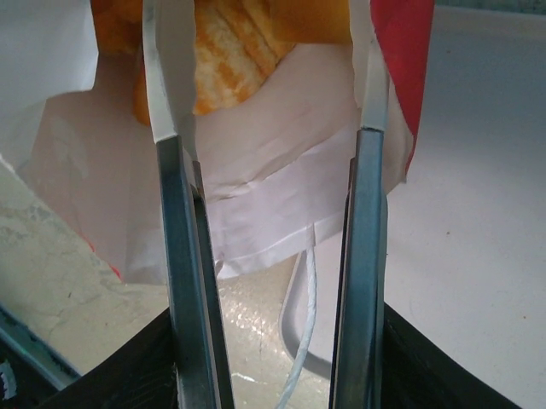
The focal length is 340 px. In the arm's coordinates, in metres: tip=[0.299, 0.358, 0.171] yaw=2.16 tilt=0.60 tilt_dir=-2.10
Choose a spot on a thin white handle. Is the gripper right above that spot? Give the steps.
Thin white handle: pixel (303, 341)
Where the gripper would land: (341, 256)
Offset right in the image ~ -0.030 m
Offset up in the image ~ -0.065 m
Image right, in the arm's axes = (cos(yaw), sin(yaw)) = (cos(2.16), sin(2.16)) = (-0.556, 0.831)
Image up, in the arm's axes = (-sin(yaw), cos(yaw)) = (-0.831, -0.556)
Move = offset right * image right + offset up * image up = -0.030 * (-0.556, 0.831) + (-0.065) * (-0.831, -0.556) = (0.071, 0.011) m
Goal = tip + move = (0.299, 0.358) + (0.071, 0.011) = (0.370, 0.369) m
Distance to move = sqrt(0.071**2 + 0.011**2) = 0.072 m
Lined up (within 0.02 m)? 0.072 >= 0.02, so no
